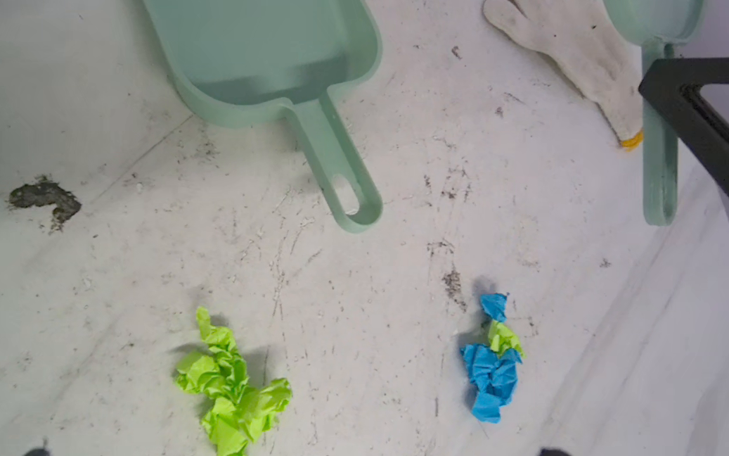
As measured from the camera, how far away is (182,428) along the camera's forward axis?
0.782 ft

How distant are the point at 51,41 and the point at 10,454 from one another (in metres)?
0.194

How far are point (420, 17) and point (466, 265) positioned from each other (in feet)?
0.585

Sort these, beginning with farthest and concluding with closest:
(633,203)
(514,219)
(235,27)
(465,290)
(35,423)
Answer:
1. (633,203)
2. (514,219)
3. (465,290)
4. (235,27)
5. (35,423)

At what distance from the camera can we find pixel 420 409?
31.0cm

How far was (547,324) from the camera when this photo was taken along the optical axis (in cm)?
37.8

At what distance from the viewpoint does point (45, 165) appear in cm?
22.4

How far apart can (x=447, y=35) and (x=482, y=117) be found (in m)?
0.066

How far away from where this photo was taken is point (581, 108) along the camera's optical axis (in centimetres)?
44.1

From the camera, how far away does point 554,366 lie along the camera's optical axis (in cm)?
37.3

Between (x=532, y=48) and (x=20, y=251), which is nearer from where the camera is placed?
(x=20, y=251)

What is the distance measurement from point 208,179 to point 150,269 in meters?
0.058

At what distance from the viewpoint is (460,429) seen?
0.323 metres

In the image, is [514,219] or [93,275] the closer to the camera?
[93,275]

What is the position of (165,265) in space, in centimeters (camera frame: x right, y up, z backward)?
(-10.9, -1.9, -24.7)

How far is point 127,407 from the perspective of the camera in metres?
0.227

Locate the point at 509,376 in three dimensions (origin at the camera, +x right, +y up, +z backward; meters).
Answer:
(0.092, -0.090, -0.331)
